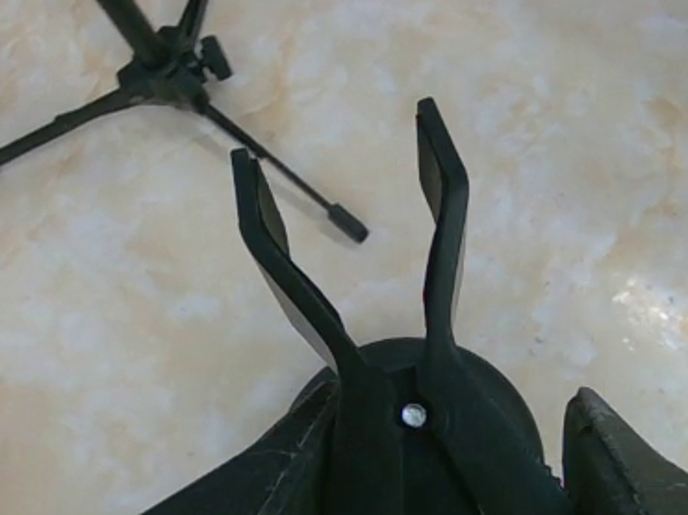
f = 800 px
distance from camera to the point at (28,23): 47.3 centimeters
distance between the point at (549,332) and the point at (28,23): 33.0 centimeters
the point at (180,132) z-depth: 43.8 centimeters
the point at (529,288) observed depth: 38.4 centimeters
lens-to-point at (362,462) distance: 11.5 centimeters
